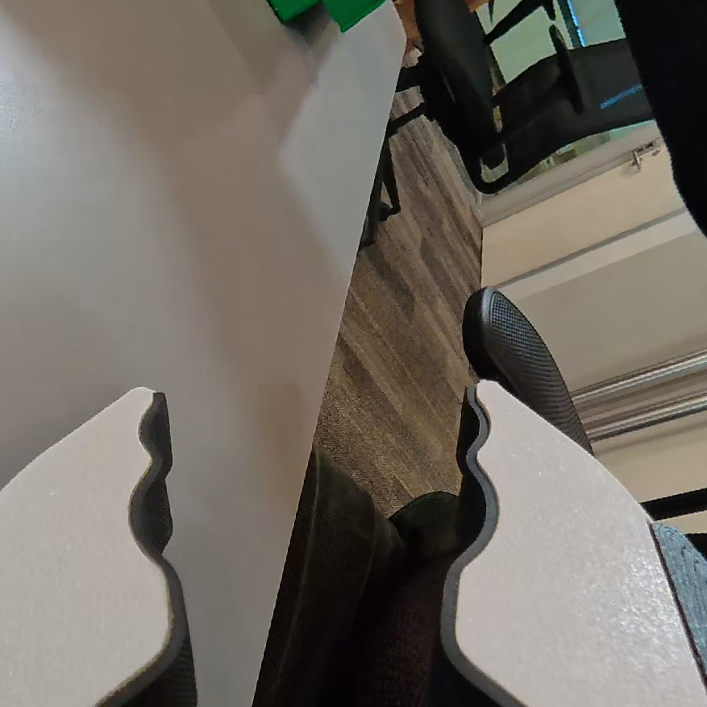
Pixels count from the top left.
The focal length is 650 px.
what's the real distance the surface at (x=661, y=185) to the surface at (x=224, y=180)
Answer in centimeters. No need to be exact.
Estimated: 365 cm.
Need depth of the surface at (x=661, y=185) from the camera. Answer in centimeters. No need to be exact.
Approximately 347 cm.
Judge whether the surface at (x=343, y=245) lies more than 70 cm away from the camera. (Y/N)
N
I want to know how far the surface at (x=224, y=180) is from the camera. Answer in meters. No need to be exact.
The surface at (x=224, y=180) sits about 0.25 m away.
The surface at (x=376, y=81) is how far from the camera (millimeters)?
It's 483 mm away.
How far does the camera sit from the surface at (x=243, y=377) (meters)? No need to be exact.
Looks like 0.22 m.
